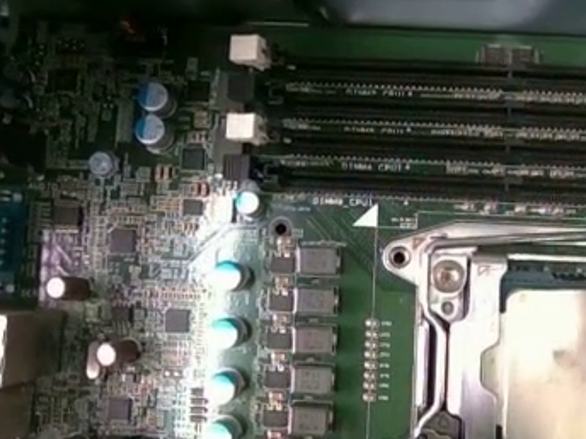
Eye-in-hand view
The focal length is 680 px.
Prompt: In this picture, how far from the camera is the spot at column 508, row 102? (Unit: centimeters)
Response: Seen from the camera, the spot at column 508, row 102 lies at a depth of 18 centimeters.

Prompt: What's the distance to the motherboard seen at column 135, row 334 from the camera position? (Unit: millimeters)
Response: The depth of the motherboard seen at column 135, row 334 is 186 millimeters.

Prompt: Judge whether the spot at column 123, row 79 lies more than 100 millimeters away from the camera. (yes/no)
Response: Yes.

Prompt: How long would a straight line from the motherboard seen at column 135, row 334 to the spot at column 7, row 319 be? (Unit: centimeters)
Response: A string stretched from the motherboard seen at column 135, row 334 to the spot at column 7, row 319 would measure 3 centimeters.

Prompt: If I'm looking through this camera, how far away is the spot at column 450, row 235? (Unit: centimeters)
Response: The estimated depth of the spot at column 450, row 235 from the camera is 18 centimeters.

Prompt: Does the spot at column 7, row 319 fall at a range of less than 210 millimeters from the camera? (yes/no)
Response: Yes.

